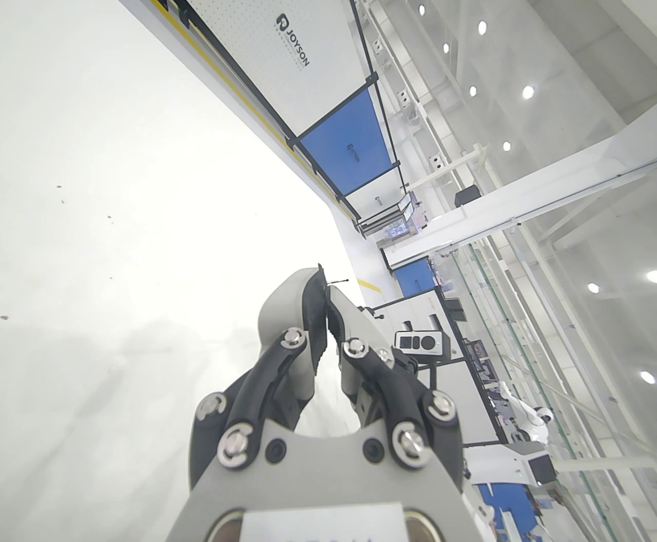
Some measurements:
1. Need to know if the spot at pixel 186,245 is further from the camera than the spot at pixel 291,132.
No.
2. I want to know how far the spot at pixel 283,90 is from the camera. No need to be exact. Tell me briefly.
The camera is 1.9 meters from the spot at pixel 283,90.
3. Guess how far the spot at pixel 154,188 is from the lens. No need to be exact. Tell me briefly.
The camera is 0.2 meters from the spot at pixel 154,188.
